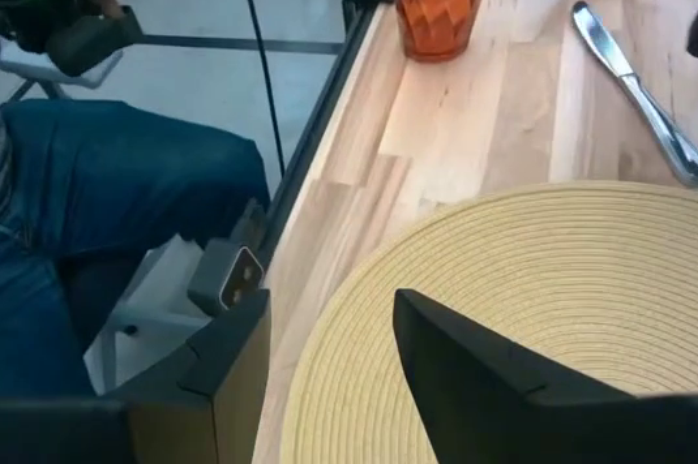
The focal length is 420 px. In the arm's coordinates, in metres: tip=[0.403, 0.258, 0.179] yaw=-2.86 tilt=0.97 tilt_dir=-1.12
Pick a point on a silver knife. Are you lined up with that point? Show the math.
Silver knife: pixel (685, 157)
Going straight down, the gripper lands at: (378, 424)
Gap right in the image: about 0.234 m
Gap up in the image: about 0.167 m
Image right, in the arm's axes = (cos(yaw), sin(yaw)) = (cos(-2.86), sin(-2.86)) = (-0.961, -0.278)
Image up, in the arm's axes = (-sin(yaw), cos(yaw)) = (0.278, -0.961)
Move = gap right * image right + gap up * image up = 0.234 * (-0.961, -0.278) + 0.167 * (0.278, -0.961) = (-0.178, -0.226) m
Target = tip + move = (0.403, 0.258) + (-0.178, -0.226) = (0.225, 0.032) m
Distance to move = sqrt((-0.178)^2 + (-0.226)^2) = 0.288 m
Lined up (within 0.02 m)? 0.288 >= 0.02, so no
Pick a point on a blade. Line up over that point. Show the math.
Blade: pixel (600, 42)
Going straight down, the gripper lands at: (378, 424)
Gap right in the image: about 0.225 m
Gap up in the image: about 0.299 m
Image right, in the arm's axes = (cos(yaw), sin(yaw)) = (cos(-2.86), sin(-2.86)) = (-0.961, -0.278)
Image up, in the arm's axes = (-sin(yaw), cos(yaw)) = (0.278, -0.961)
Move = gap right * image right + gap up * image up = 0.225 * (-0.961, -0.278) + 0.299 * (0.278, -0.961) = (-0.133, -0.350) m
Target = tip + move = (0.403, 0.258) + (-0.133, -0.350) = (0.270, -0.092) m
Distance to move = sqrt((-0.133)^2 + (-0.350)^2) = 0.374 m
Lined up before moving (within 0.02 m)? 0.374 >= 0.02, so no
